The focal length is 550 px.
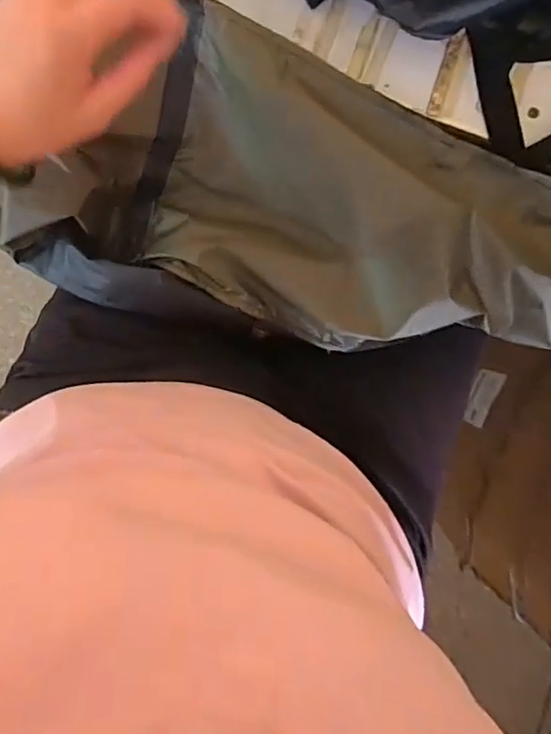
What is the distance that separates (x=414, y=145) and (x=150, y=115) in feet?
0.623

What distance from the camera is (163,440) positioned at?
1.188 ft

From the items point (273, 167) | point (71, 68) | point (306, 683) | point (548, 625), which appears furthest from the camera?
point (548, 625)

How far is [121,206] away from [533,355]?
30.32 inches

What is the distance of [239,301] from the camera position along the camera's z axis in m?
0.401

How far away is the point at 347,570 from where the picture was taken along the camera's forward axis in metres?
0.328

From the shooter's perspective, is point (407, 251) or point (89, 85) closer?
point (89, 85)

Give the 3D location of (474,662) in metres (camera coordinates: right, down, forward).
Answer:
(0.415, 0.594, 1.441)

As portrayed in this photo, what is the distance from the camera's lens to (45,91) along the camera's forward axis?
227mm

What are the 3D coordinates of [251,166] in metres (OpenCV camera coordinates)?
(-0.018, -0.150, 0.380)

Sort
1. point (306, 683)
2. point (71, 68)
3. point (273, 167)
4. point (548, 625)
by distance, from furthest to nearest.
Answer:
point (548, 625), point (273, 167), point (306, 683), point (71, 68)

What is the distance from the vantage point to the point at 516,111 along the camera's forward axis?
37.2cm

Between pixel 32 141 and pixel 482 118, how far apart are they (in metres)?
0.305

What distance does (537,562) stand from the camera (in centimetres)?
77.7

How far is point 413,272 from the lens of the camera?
38.0 centimetres

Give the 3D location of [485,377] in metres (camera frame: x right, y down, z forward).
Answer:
(0.355, -0.004, 1.022)

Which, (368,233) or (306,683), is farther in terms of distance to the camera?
(368,233)

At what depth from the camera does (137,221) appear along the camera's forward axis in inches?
16.20

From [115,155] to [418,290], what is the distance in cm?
24.1

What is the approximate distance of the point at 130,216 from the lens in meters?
0.408

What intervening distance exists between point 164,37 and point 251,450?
0.828 feet

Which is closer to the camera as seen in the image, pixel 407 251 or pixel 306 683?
pixel 306 683

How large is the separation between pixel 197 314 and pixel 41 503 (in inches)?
8.88
